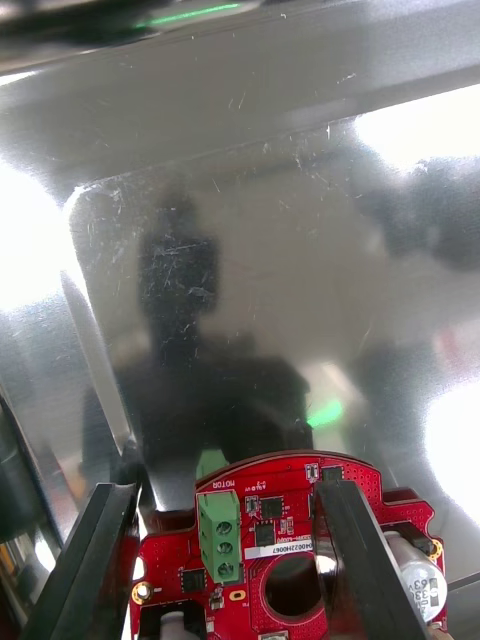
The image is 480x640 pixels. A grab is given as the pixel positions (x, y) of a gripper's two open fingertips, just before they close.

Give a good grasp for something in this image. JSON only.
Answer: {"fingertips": [[158, 532], [278, 523]]}

